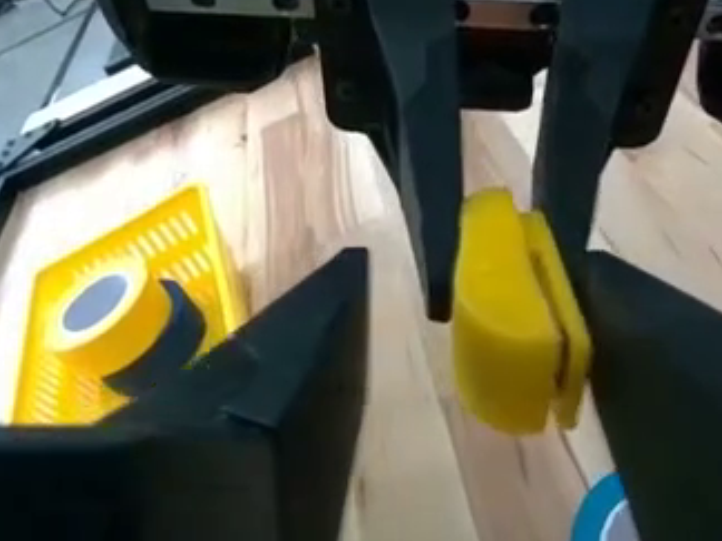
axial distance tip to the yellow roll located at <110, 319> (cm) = 21
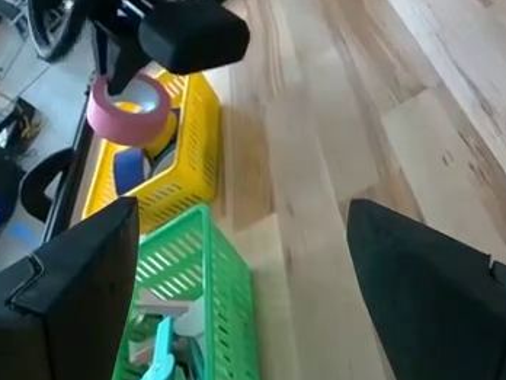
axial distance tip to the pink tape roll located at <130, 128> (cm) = 23
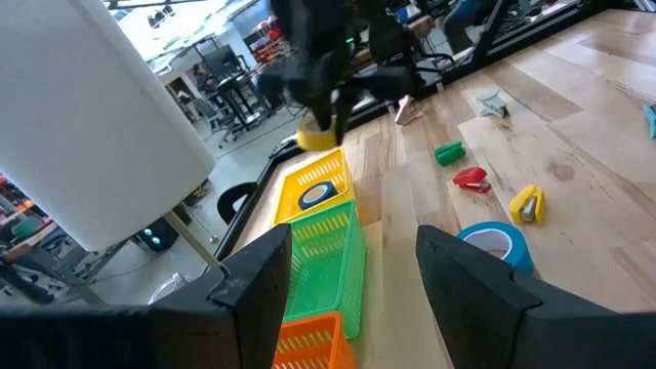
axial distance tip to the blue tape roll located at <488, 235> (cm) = 16
